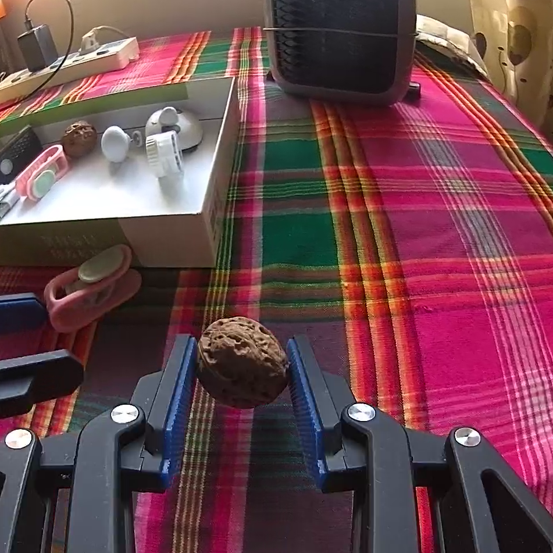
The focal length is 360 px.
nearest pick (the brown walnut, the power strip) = The brown walnut.
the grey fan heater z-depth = 0.21 m.
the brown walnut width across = 0.03 m.
